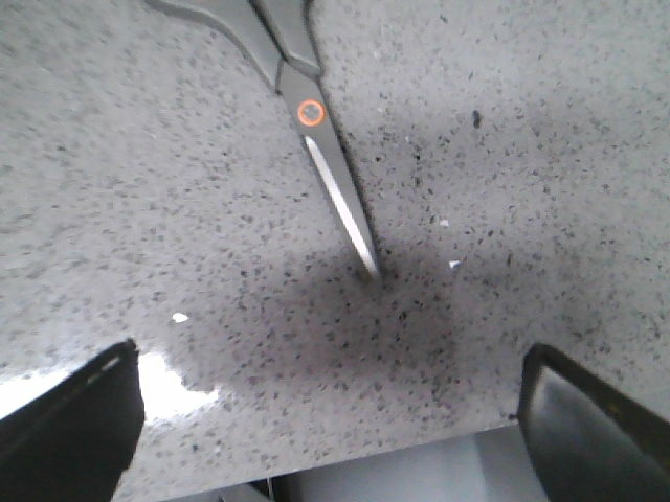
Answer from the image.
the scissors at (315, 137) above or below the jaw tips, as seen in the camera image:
above
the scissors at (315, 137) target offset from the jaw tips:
0.9 centimetres to the left, 3.7 centimetres up and 11.1 centimetres forward
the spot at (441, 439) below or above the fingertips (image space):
below
